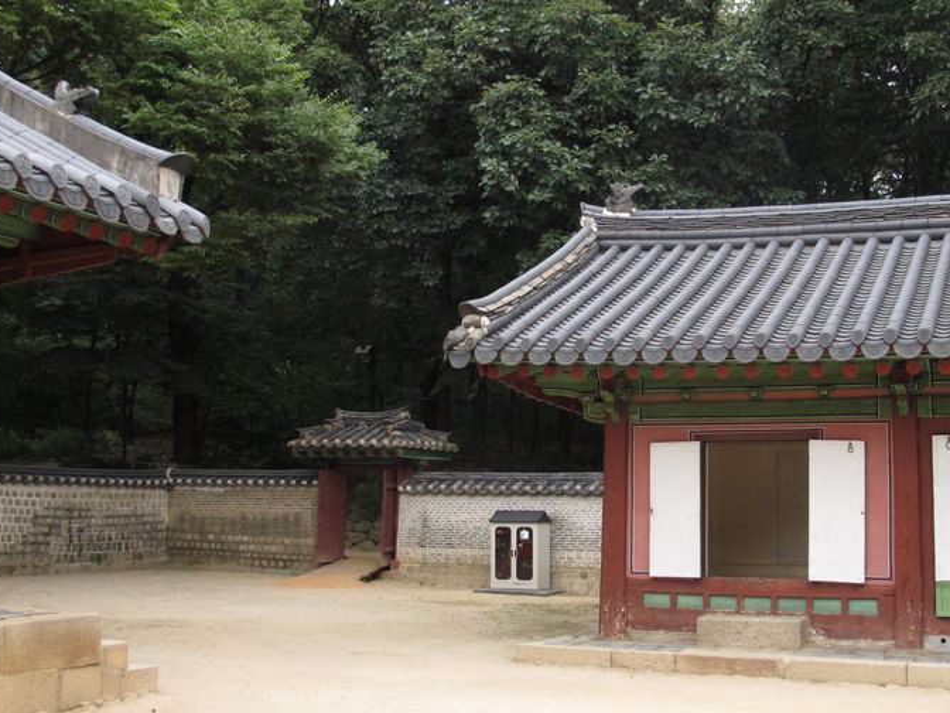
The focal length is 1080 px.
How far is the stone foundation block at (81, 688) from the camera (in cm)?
718.8
